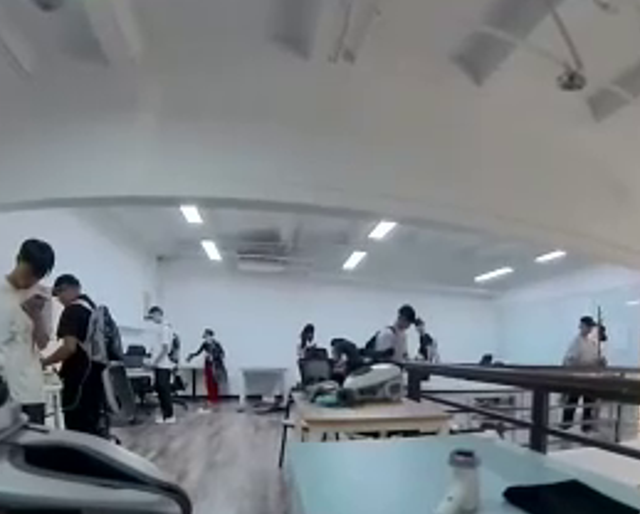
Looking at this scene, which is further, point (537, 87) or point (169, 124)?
point (537, 87)

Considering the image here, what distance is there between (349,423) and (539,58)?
10.968 ft

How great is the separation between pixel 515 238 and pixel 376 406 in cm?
202.9

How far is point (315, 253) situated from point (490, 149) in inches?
114.30

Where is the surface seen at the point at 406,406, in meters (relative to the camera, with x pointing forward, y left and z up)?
(2.082, -0.512, -0.899)

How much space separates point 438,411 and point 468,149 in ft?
7.441

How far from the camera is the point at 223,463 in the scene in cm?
316.2

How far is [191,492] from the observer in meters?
2.429

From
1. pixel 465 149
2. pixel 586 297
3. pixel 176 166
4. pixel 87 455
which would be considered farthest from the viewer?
pixel 586 297

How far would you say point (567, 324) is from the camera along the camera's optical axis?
14.260ft

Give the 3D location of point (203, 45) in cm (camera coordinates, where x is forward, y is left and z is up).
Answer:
(297.2, 94.4, 169.0)

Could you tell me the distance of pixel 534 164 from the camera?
3.207m

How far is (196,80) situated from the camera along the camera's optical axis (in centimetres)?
290.6

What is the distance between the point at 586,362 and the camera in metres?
3.574

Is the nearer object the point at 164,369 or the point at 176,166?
the point at 176,166

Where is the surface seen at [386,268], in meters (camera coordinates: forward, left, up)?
(5.059, -0.896, -0.134)

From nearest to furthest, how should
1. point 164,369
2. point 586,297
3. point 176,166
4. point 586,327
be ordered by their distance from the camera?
1. point 176,166
2. point 586,327
3. point 586,297
4. point 164,369

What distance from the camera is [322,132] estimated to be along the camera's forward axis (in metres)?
2.937

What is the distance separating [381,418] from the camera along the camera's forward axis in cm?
175.0

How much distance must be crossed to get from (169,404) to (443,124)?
5061 mm

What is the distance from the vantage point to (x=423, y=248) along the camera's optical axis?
16.428ft

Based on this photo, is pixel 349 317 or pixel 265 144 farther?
pixel 349 317

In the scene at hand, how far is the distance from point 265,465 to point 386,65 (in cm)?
369.5
